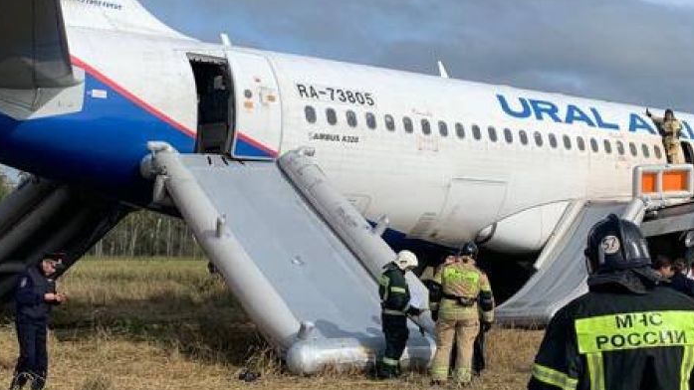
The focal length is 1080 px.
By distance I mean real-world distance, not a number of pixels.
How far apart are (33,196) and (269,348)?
486 centimetres

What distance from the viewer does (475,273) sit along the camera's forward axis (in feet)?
35.9

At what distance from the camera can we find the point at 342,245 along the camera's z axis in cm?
1261

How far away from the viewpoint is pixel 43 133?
1204 cm

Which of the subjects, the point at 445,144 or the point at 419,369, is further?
the point at 445,144

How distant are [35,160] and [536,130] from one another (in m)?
8.44

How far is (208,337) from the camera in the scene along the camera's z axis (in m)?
13.8

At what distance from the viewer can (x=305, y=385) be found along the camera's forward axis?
10.3 meters

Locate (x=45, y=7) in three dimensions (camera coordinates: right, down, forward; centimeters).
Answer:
(-307, -191, 1092)

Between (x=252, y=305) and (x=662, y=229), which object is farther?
(x=662, y=229)

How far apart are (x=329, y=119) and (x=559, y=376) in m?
10.9

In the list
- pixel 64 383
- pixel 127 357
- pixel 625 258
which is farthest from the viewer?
pixel 127 357

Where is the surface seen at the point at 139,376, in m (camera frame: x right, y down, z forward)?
(-2.12, 1.86, 10.99)

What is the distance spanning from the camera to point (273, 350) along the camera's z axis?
11.6 m

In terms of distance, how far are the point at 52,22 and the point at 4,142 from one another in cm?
166

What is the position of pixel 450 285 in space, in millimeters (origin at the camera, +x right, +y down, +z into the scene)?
(1044, 910, 10944)

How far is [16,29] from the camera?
36.5 ft

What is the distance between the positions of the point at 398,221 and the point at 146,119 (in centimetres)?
439

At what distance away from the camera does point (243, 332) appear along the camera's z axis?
14.6 meters

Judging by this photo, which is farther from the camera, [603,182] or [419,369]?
[603,182]

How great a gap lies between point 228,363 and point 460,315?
272cm

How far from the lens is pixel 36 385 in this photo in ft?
30.6

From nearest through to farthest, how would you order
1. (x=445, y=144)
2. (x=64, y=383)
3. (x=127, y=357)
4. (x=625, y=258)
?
(x=625, y=258) < (x=64, y=383) < (x=127, y=357) < (x=445, y=144)
